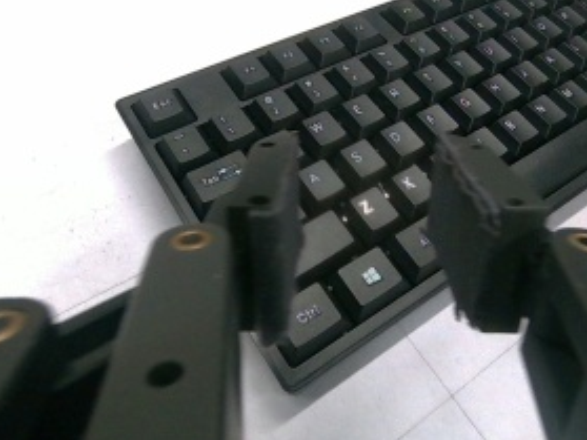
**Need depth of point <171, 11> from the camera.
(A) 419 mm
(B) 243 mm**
B

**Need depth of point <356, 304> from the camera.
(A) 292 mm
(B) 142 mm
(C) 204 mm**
B

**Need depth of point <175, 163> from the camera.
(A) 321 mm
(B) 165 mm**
B

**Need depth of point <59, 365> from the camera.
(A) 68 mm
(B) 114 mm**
A

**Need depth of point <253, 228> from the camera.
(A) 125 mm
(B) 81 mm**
B

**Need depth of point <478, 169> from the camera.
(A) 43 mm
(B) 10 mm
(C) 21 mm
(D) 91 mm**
D

